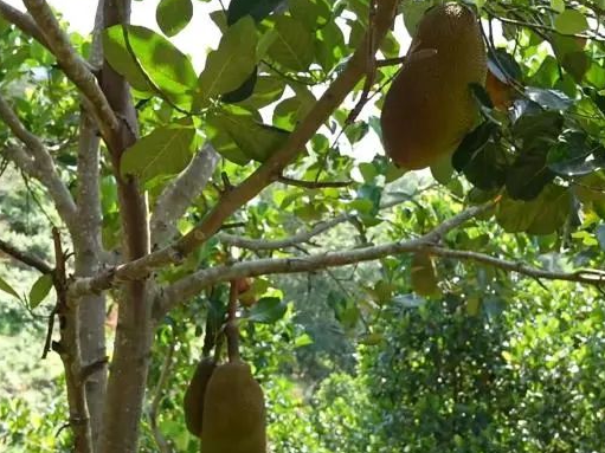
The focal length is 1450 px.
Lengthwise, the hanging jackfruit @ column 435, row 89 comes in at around 1.0 feet.
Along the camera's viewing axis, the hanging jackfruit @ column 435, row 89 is 8.1 feet out.
